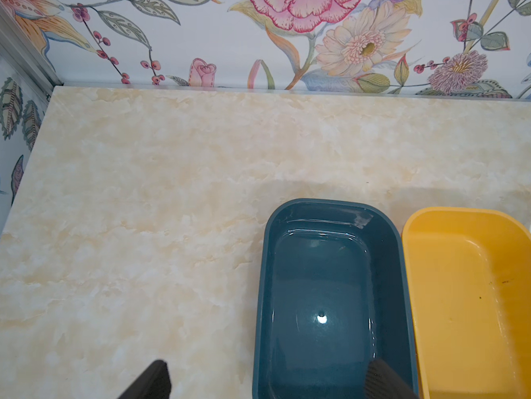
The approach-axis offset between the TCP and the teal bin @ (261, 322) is 14.4 cm.
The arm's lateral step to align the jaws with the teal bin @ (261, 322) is 0.9 cm to the left.
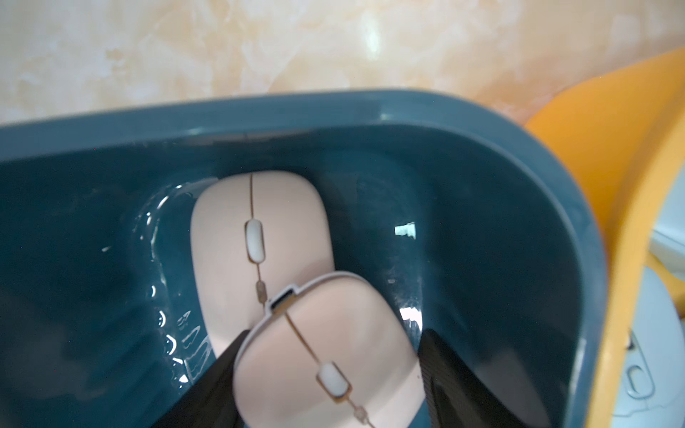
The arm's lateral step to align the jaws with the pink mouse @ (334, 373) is 0.2 cm to the left.
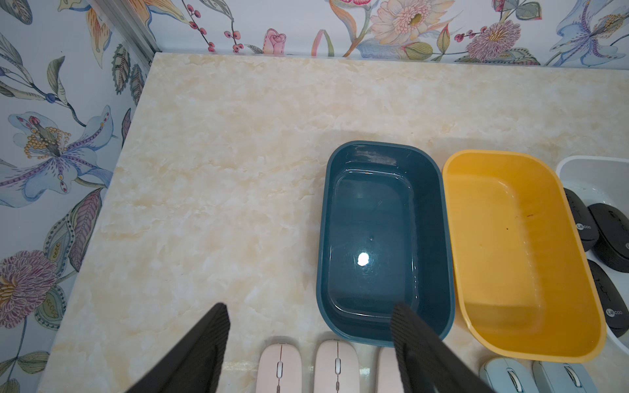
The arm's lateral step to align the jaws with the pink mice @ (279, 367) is 4.0 cm to the left.
